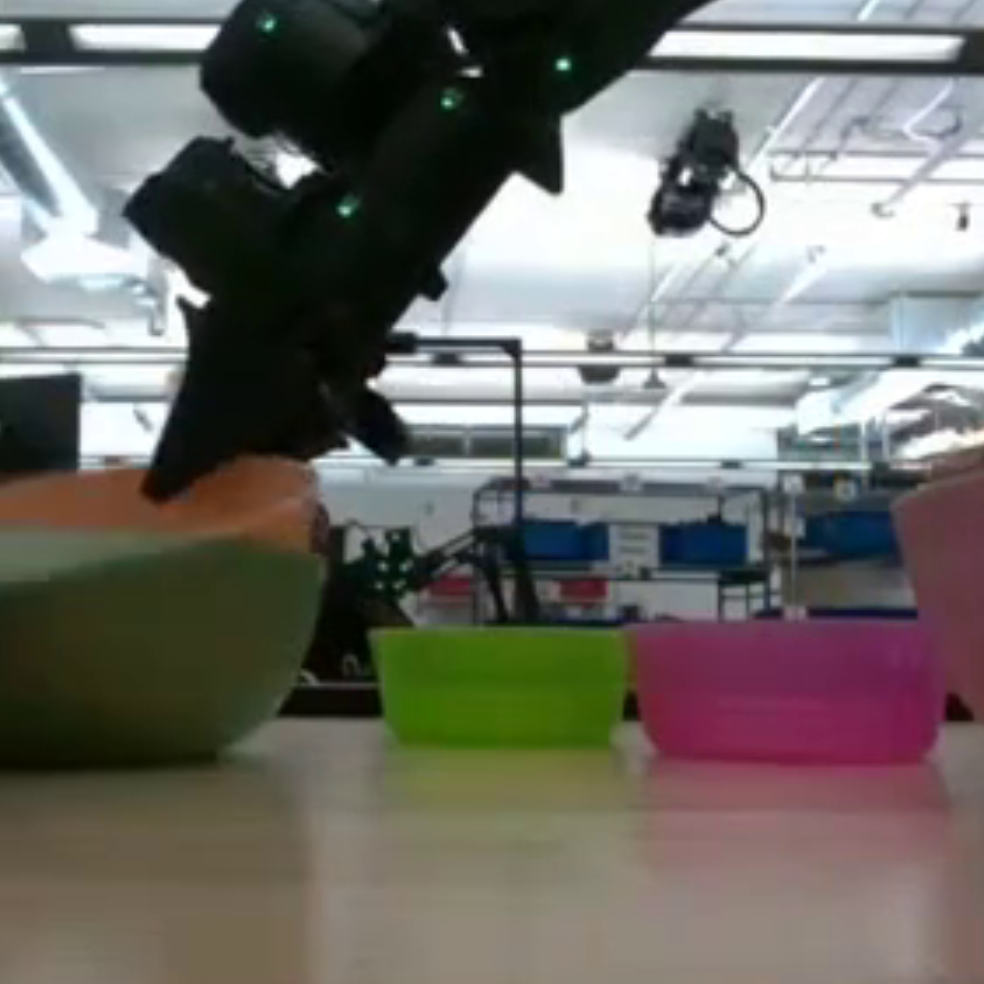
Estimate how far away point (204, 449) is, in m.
0.446
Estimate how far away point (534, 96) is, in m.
0.484
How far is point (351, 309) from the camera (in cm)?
44.2
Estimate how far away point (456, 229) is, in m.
0.467
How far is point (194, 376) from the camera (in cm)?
45.1
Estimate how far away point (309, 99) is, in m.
0.468
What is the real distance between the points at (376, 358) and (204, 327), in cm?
7.3
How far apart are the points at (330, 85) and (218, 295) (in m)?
0.104
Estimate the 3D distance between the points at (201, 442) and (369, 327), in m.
0.082
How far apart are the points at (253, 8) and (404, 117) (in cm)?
8.2
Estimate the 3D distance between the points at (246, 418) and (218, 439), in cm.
1.4
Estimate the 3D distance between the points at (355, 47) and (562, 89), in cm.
8.9
